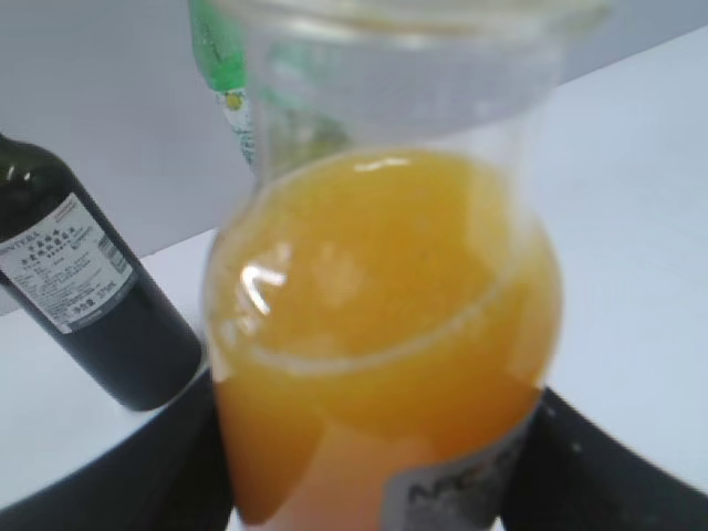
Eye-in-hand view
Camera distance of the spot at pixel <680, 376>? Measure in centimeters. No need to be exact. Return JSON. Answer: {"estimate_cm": 24}
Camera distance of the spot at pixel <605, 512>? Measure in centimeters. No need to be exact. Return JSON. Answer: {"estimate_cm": 6}
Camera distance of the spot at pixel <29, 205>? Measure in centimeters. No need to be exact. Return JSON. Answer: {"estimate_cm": 25}
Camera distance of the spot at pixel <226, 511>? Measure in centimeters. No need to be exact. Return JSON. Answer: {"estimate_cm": 10}
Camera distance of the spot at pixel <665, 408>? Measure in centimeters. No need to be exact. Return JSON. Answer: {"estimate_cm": 23}
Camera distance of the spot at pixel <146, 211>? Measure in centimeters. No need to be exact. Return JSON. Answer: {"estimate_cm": 43}
